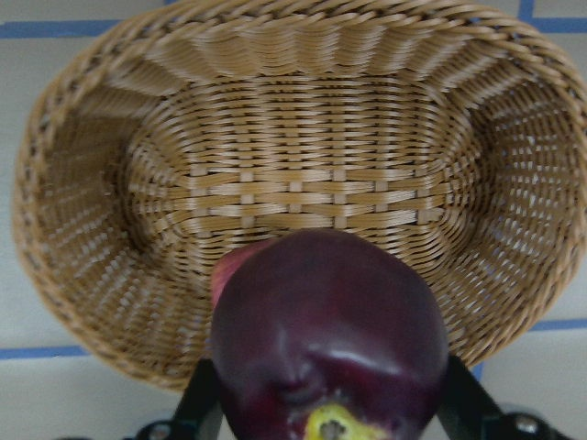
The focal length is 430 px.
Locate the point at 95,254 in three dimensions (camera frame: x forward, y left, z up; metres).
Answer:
(0.286, 0.134, -0.023)

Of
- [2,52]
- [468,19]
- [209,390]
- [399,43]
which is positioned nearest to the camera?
[209,390]

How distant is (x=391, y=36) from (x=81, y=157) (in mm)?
197

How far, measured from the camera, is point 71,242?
0.268m

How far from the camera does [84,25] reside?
270 millimetres

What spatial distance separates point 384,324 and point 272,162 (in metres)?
0.181

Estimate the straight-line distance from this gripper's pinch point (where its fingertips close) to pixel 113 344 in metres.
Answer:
0.172

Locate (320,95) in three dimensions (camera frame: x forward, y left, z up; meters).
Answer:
(0.291, -0.017, 0.085)

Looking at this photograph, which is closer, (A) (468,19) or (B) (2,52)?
(A) (468,19)

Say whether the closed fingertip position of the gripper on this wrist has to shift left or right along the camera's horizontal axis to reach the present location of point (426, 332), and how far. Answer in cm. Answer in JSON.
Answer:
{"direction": "right", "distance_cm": 3.3}

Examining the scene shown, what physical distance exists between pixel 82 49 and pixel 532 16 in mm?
301

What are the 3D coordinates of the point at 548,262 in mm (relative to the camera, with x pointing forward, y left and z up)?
(288, -171, -29)

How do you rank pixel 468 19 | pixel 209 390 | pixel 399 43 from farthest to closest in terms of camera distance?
pixel 399 43
pixel 468 19
pixel 209 390

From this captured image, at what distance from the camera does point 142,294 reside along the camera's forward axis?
306 mm

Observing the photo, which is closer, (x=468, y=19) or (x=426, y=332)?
(x=426, y=332)

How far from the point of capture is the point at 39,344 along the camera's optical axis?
34.0 cm

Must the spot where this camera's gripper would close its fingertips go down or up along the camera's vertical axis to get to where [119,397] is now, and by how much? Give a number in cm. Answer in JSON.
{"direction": "down", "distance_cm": 9.3}

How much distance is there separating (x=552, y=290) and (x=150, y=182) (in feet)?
0.936

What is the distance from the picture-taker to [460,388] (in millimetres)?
127

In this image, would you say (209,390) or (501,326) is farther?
(501,326)

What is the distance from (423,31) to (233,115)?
12.9cm

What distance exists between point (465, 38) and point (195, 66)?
156 millimetres

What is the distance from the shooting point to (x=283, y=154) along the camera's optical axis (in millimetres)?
299

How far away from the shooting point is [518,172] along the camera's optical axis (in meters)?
0.305

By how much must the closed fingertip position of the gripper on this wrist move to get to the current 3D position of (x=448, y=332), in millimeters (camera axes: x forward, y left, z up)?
(152, -100, -25)

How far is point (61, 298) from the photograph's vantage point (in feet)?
0.843

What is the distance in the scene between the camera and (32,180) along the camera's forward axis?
232mm
